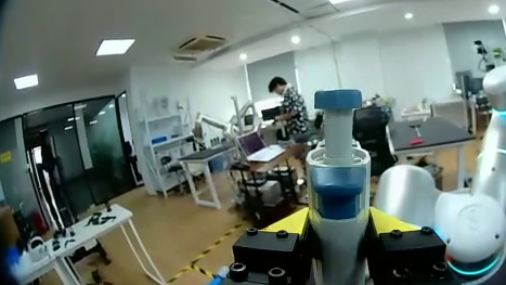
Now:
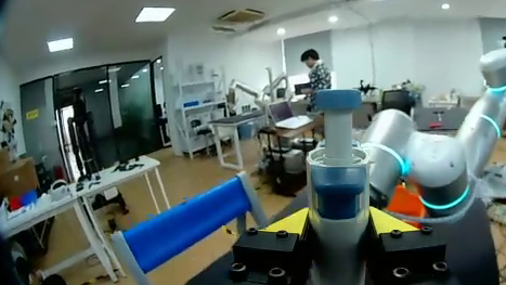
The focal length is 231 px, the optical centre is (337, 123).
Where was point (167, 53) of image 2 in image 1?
[130, 87]
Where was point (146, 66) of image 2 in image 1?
[112, 102]
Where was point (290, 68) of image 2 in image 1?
[256, 94]
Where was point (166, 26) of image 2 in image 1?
[127, 58]
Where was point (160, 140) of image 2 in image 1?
[133, 179]
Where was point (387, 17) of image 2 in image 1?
[350, 33]
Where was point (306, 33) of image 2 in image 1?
[268, 56]
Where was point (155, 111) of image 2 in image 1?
[124, 148]
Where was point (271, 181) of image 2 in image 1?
[250, 217]
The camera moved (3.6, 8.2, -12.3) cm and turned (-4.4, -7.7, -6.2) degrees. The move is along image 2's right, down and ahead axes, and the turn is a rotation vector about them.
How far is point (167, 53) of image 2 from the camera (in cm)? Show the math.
Match in image 1: (130, 87)
Lens distortion: too large to triangulate
Estimated depth ≈ 363.6 cm
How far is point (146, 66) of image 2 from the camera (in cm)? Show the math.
Match in image 1: (112, 102)
Lens distortion: too large to triangulate
Estimated depth ≈ 410.6 cm
